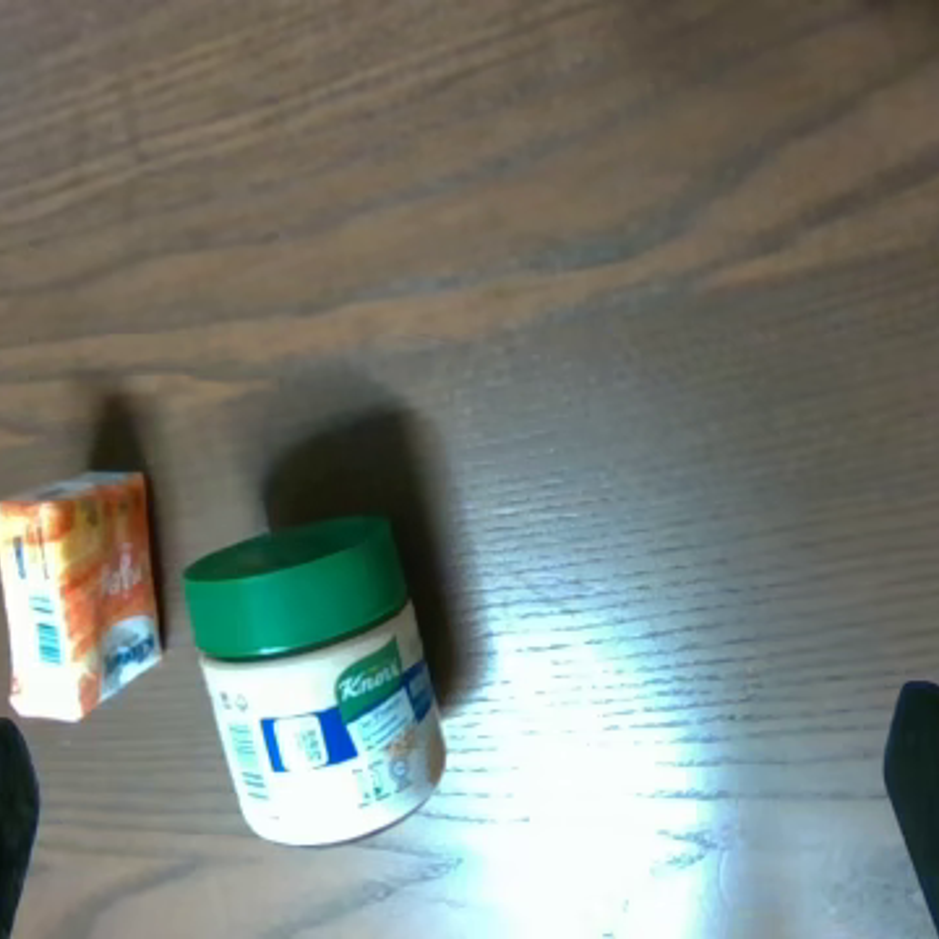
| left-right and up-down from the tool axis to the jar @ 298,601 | 3.9 cm to the left and 5.8 cm down |
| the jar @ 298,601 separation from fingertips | 14.1 cm |
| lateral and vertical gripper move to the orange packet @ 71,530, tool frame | 12.0 cm to the left and 6.2 cm down |
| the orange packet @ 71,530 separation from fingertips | 21.6 cm |
